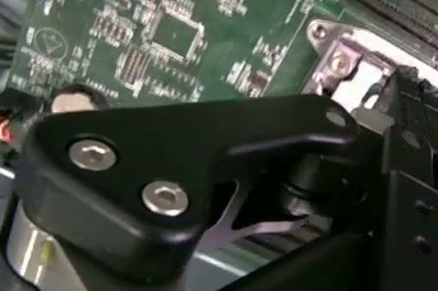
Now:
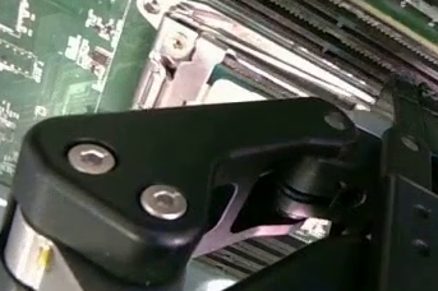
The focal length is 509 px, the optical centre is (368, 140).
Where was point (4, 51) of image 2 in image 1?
[169, 78]
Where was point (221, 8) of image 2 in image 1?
[380, 33]
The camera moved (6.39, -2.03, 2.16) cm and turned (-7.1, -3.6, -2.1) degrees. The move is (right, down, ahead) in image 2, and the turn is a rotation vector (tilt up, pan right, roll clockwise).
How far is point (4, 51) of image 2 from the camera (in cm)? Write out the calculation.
In image 1: (169, 78)
Lens distortion: too large to triangulate
Depth by eye: about 17.6 cm
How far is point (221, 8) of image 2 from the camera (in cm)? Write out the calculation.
In image 1: (380, 33)
Lens distortion: small
Without the rotation = (380, 33) rotated by (7.1, 3.6, 2.1) degrees = (418, -34)
Shift in x = 418 - 221 = 197 px
Pixels from centre = 418 - 368 = 50 px
Depth = (focal length * move right - pixels from centre * move ahead) / shift = (509 * 6.39 - 50 * 2.16) / 197 = (3252.51 - 108) / 197 = 3144.51 / 197 = 16.0 cm
